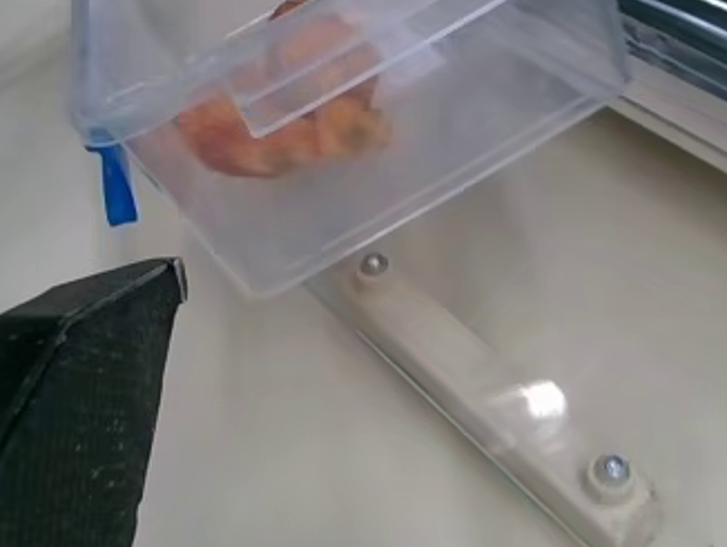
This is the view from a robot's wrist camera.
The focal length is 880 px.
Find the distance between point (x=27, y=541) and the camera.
6.9 cm, roughly.
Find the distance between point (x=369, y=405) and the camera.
28.2 cm, roughly.
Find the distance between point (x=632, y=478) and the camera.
23.0 cm, roughly.
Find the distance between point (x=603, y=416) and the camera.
25.8 cm, roughly.
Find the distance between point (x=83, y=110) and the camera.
22.3 cm, roughly.
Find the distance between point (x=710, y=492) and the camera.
23.5 cm, roughly.
